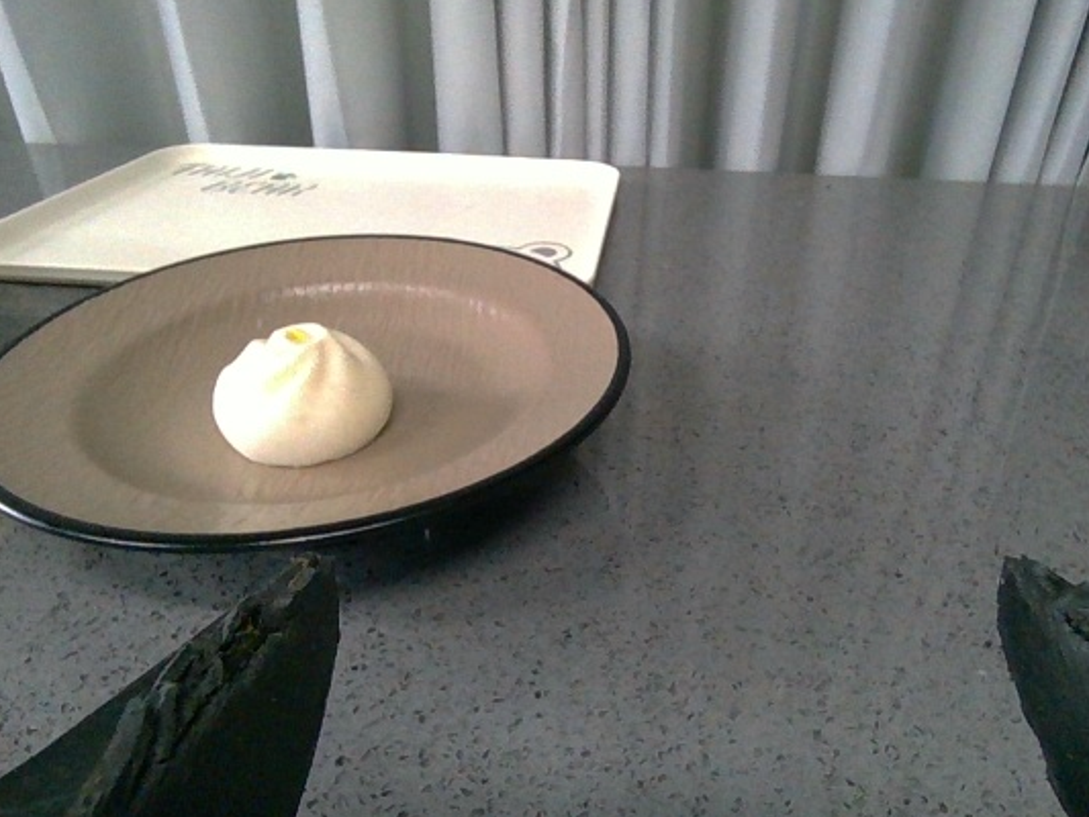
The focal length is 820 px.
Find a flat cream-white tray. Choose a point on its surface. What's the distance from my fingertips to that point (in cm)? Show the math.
Where the fingertips would meet: pixel (648, 580), depth ≈ 10.0 cm
Flat cream-white tray: pixel (342, 203), depth ≈ 59.6 cm
Ahead = object depth − fingertip depth = 59.6 − 10.0 = 49.6 cm
Right of the fingertips ≈ -18.6 cm
Down from the fingertips ≈ -16.6 cm
Distance = √(ahead² + right² + down²) = √(49.6² + (-18.6)² + (-16.6)²) = 55.5 cm
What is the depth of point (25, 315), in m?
0.426
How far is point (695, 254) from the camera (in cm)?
52.5
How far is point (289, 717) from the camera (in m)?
0.086
